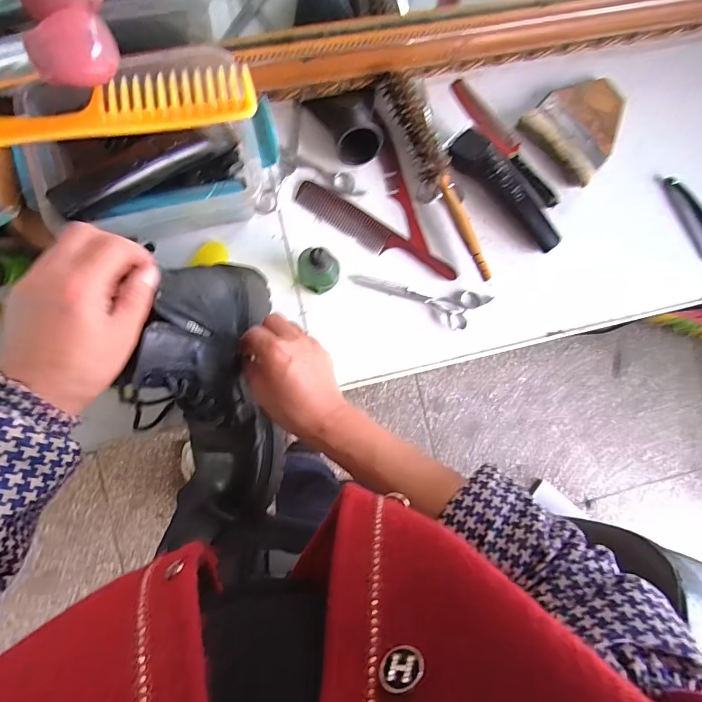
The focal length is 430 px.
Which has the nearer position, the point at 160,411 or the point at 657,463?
the point at 160,411

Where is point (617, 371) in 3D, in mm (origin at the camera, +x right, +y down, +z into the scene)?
(866, 66, 1413)

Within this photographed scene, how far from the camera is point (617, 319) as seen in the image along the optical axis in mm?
547

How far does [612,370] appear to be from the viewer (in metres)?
1.41

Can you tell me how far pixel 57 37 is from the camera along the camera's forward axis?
1.133ft

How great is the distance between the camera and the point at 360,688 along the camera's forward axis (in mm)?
169

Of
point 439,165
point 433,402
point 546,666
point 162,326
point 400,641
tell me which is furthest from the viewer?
point 433,402

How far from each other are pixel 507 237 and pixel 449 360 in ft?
0.55

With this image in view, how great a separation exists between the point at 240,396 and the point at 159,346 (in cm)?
9.0

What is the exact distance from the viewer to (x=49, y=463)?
0.25m

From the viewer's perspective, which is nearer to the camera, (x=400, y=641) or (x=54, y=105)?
(x=400, y=641)

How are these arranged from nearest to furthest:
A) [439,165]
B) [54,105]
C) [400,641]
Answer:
[400,641], [54,105], [439,165]

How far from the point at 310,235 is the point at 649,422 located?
1398mm

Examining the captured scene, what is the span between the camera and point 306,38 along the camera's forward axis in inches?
17.60

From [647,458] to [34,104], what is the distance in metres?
1.71

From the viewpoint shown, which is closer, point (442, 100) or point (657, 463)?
point (442, 100)

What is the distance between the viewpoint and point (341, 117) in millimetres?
476

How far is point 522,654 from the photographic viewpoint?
0.16 m

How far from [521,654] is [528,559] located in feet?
0.41

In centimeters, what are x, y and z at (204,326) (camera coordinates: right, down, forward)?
(-12.3, -2.1, 36.5)

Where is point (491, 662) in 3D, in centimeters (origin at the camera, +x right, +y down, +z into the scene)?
(5.2, 11.6, 16.1)

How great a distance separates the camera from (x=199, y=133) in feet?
1.34

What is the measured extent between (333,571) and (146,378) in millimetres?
216
